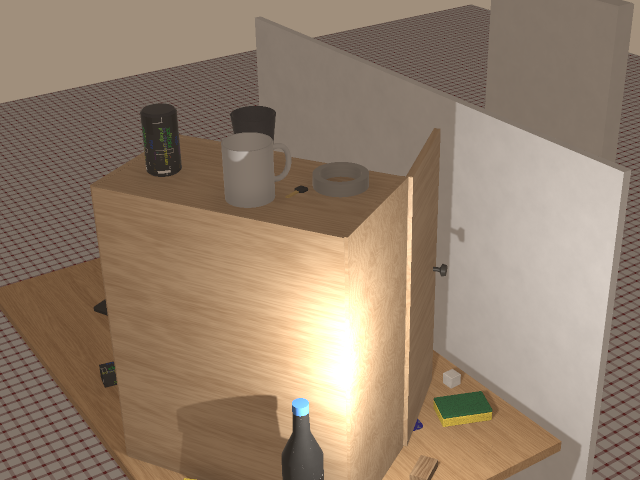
Input: Given 490 centimeters, is the point at <363, 478> nearer the camera than that? Yes or no?
Output: Yes
Input: Depth reading at the can @ <161, 139>?
Output: 185 centimeters
Input: What depth does the camera see the sponge @ <462, 408> at?
Output: 222 centimeters
Input: Depth reading at the mug @ <251, 169>?
Output: 173 centimeters
Input: how far between the mug @ <251, 169> and the can @ <161, 139>
Output: 22 centimeters
Input: Between the point at <173, 363> and the point at <102, 346>, how much farther out is the latter?
Output: 56 centimeters
Input: How far from the camera would you say the bottle @ <302, 448> is?
Output: 181 centimeters
Input: camera to the point at <313, 135> distance pls
Output: 283 centimeters
